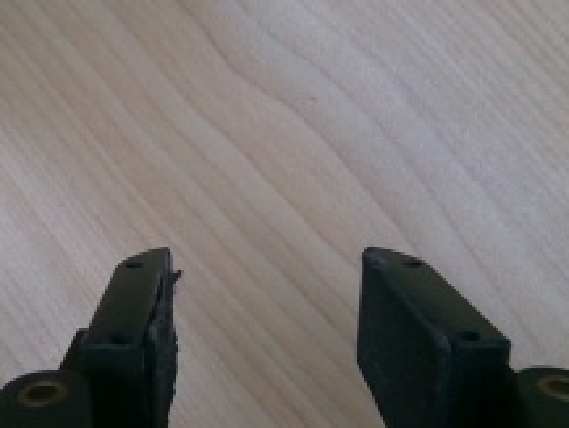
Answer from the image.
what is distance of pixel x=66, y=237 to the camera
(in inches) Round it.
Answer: 6 inches.
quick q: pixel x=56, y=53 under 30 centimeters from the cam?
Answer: Yes.
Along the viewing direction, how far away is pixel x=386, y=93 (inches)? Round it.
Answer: 7 inches.
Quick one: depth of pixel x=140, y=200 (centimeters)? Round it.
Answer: 16 centimeters.
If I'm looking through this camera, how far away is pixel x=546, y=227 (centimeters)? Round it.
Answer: 17 centimeters.
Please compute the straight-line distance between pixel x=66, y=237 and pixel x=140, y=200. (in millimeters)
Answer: 23 millimeters.
